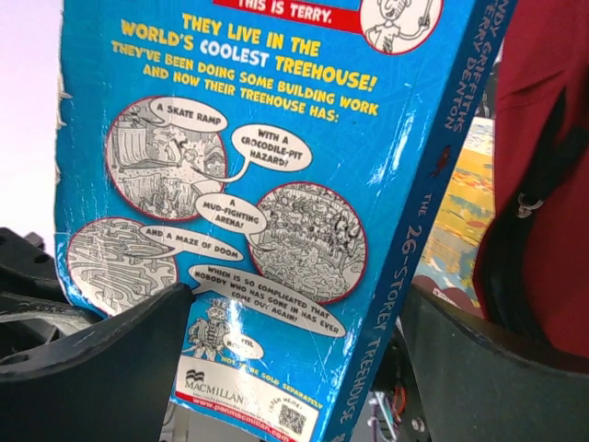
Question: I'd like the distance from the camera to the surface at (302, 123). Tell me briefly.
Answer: I'd say 0.102 m.

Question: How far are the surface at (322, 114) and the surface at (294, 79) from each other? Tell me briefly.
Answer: approx 0.012 m

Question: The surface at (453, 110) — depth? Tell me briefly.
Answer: 0.094 m.

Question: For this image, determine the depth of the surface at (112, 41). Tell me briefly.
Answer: I'd estimate 0.111 m.

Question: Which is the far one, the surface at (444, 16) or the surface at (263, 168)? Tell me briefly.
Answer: The surface at (263, 168) is the more distant one.

